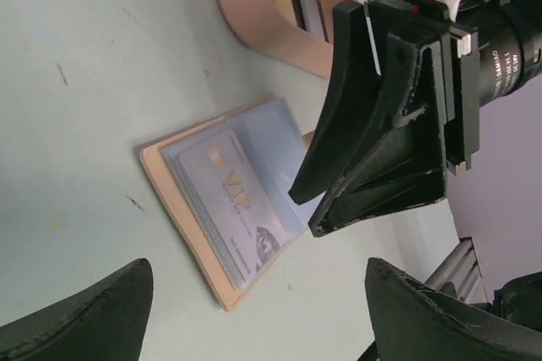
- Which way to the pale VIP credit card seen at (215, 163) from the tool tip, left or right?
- left
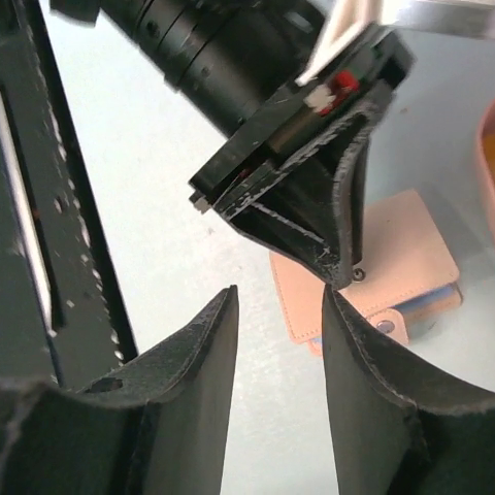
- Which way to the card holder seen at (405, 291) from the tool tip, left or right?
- right
